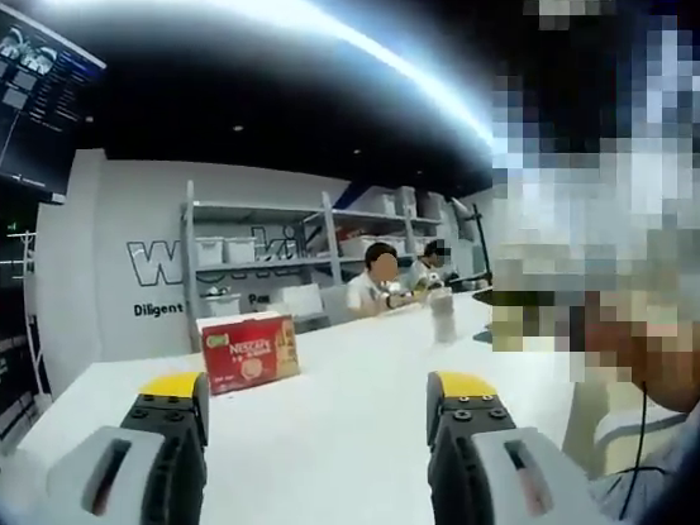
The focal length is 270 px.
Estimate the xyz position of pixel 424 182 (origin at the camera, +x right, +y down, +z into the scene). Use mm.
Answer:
(1372, -1429, 4602)

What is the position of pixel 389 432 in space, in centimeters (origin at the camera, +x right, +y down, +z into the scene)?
(6.3, 25.2, 33.9)

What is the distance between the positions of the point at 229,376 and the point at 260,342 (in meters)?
0.116

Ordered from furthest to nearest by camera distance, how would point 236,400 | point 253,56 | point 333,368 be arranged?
point 253,56 > point 333,368 > point 236,400

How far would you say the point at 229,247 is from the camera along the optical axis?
2216 millimetres

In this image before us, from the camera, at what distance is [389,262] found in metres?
1.858

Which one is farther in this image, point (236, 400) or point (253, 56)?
point (253, 56)

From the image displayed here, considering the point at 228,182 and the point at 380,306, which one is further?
the point at 228,182

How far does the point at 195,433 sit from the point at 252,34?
2.110 metres

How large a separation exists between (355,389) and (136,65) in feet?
7.699

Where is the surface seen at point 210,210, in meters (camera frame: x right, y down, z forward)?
(-1.276, -0.475, 2.206)

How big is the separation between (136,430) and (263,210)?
2708 millimetres

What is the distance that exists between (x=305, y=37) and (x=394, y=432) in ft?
7.203

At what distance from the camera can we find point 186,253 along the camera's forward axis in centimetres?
238.5

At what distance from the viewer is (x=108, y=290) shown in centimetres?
175.7

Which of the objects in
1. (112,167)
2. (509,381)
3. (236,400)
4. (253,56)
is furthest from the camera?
(112,167)

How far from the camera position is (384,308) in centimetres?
171.9

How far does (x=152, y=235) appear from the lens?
214.5 centimetres

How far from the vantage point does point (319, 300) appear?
2.804 meters

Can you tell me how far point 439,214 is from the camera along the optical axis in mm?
4917

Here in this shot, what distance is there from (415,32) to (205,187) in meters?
2.598

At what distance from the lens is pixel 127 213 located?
6.436 feet
